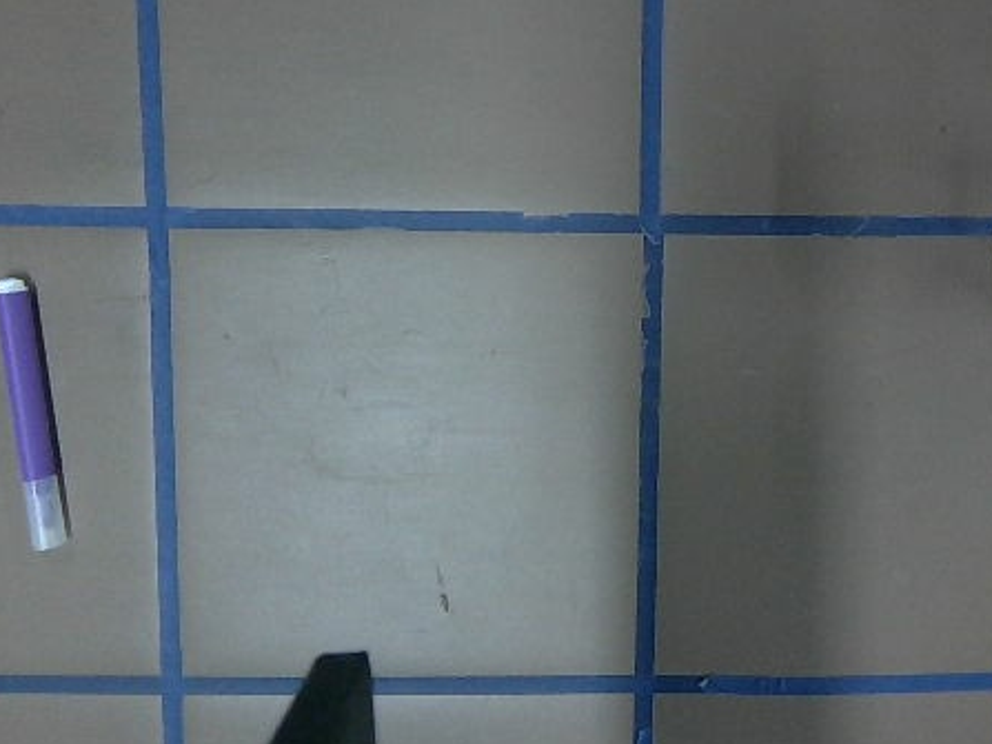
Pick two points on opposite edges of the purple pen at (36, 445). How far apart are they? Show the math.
Physical size ≈ 13.9 cm
Edges: (10, 277), (52, 547)
Size in pixels = sqrt((52 - 10)^2 + (547 - 277)^2) = 273 px
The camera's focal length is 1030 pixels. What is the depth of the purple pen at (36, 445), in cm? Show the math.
Depth = focal length * physical size / size in pixels = 1030 * 13.9 / 273 = 52.4 cm
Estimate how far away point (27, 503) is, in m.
0.516
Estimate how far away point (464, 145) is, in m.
0.500
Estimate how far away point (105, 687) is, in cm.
53.5
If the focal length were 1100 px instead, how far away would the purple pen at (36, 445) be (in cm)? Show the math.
Depth = focal length * physical size / size in pixels = 1100 * 13.9 / 273 = 56.0 cm
